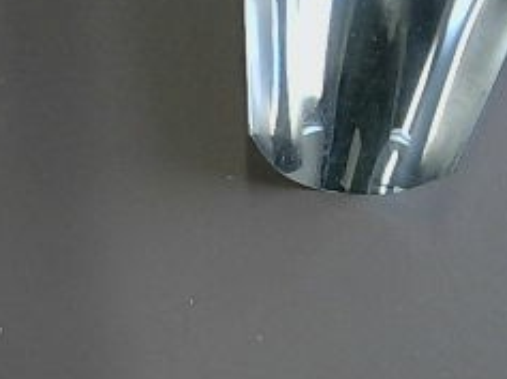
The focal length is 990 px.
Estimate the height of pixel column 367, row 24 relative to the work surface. 2.2 cm
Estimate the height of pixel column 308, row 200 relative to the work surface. 0.0 cm
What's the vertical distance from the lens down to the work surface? 34.1 cm
